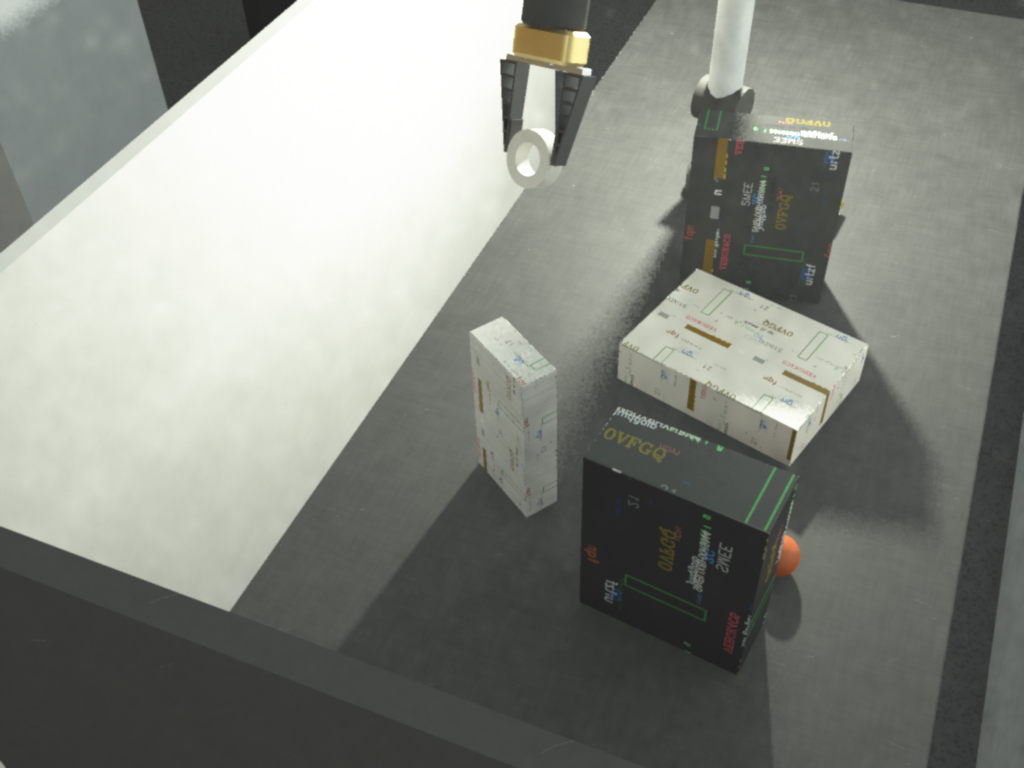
How much farther from the camera is the surface at column 854, row 343 than the surface at column 645, row 557, in cm? 26
How much farther from the camera is the surface at column 564, row 391 than the surface at column 537, row 626, in cm? 21
If I'm looking through this camera, how far away is the box at column 765, row 201, in cm? 123
Not the pixel distance, the real one: how far is the box at column 765, row 201 from the surface at column 790, row 275, in cm? 11
How far off is the surface at column 645, row 557 from the surface at column 376, row 479, in cm? 33
Give an estimate of the distance between the surface at column 564, row 391 and the surface at column 854, row 343. Report lengths in cm. 32
